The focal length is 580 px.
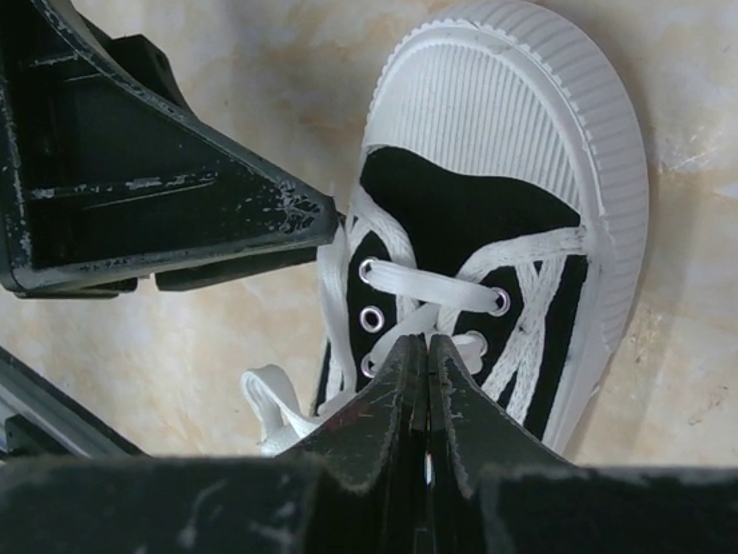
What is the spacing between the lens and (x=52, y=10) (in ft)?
0.55

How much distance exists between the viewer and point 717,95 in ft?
0.50

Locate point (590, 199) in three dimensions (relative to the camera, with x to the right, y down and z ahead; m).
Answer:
(0.060, -0.021, 0.149)

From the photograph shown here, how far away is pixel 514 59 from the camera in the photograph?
15.0 cm

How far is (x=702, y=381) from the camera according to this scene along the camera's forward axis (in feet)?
0.57

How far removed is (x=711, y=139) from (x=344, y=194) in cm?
14.4

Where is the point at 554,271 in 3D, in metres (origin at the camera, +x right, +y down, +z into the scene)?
(0.052, -0.001, 0.155)

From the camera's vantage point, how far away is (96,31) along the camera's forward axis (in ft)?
0.76

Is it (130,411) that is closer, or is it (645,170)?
(645,170)

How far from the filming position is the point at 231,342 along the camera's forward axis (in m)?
0.32

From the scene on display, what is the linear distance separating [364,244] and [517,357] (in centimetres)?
5.9

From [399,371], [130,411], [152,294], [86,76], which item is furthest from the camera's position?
[130,411]

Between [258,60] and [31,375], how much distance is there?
373mm

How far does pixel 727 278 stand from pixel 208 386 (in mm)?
279

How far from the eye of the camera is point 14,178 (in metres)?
0.16

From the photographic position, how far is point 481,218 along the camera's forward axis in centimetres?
16.6

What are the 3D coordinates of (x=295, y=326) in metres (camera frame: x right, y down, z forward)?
(-0.035, 0.024, 0.289)

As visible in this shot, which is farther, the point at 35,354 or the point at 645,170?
the point at 35,354

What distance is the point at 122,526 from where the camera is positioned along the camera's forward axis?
0.03 meters

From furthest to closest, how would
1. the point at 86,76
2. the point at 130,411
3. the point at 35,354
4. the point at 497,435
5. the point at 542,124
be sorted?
the point at 35,354 → the point at 130,411 → the point at 86,76 → the point at 542,124 → the point at 497,435

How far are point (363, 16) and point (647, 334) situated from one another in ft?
0.52

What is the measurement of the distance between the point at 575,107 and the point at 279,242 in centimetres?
8.9

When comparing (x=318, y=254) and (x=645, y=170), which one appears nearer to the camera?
(x=645, y=170)
